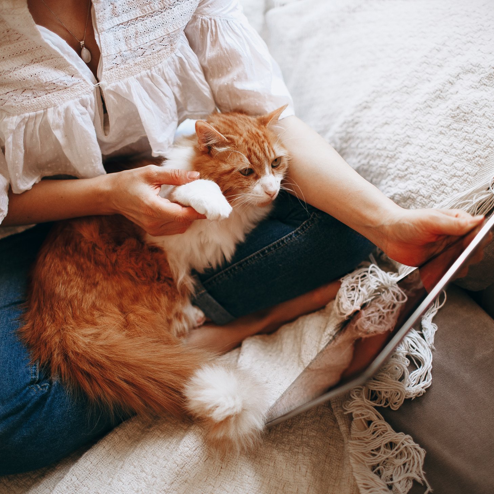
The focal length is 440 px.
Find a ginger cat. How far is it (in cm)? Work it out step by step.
Position in the image: (152, 287)
Endpoints: (99, 406), (244, 115)
Apparent size = √((244 - 99)² + (406 - 115)²) = 325 px
Physical size ≈ 40.1 cm
Distance from the camera = focal length × physical size / apparent size = 440 × 40.1 / 325 = 54.3 cm
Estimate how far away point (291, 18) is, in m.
0.715
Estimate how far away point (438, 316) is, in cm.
57.0
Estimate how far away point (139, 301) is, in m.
0.571
